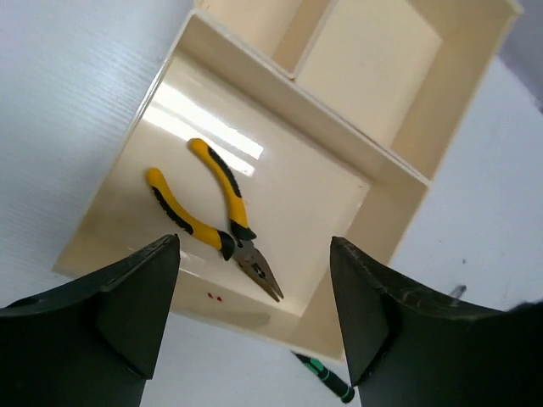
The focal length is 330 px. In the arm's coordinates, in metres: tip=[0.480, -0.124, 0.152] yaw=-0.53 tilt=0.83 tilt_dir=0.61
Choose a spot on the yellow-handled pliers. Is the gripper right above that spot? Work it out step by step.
Yellow-handled pliers: pixel (206, 233)
Where the gripper would land: (190, 204)
Offset right in the picture ≈ 0.010 m
Offset up in the picture ≈ -0.022 m
Picture right, in the arm's axes = (cos(yaw), sin(yaw)) = (cos(-0.53), sin(-0.53)) = (0.863, -0.506)
Picture up, in the arm's axes = (-sin(yaw), cos(yaw)) = (0.506, 0.863)
Move = offset right × picture right + offset up × picture up = 0.010 × (0.863, -0.506) + (-0.022) × (0.506, 0.863) = (-0.003, -0.024) m
Goal = tip + move = (0.480, -0.124) + (-0.003, -0.024) = (0.477, -0.148) m
Distance to move = √((-0.003)² + (-0.024)²) = 0.024 m
Lined up (within 0.02 m)? 0.024 ≥ 0.02, so no
